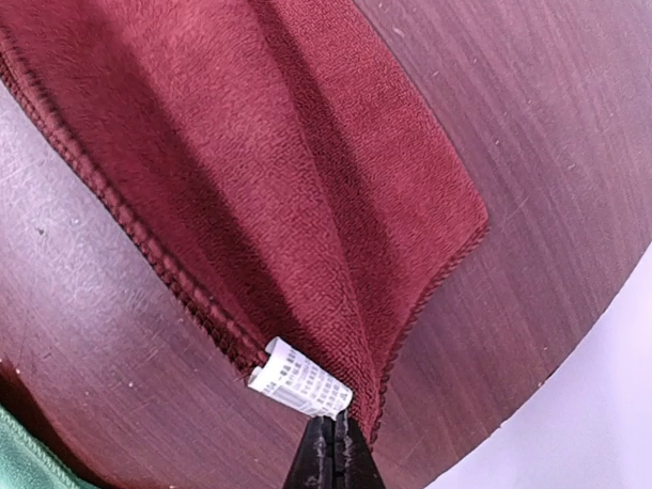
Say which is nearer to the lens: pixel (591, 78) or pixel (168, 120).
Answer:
pixel (168, 120)
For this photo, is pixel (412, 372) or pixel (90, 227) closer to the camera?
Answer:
pixel (90, 227)
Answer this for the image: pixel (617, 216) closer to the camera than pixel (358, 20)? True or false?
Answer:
False.
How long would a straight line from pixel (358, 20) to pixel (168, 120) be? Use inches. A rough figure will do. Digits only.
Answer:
4
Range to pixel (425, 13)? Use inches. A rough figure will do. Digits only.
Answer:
6
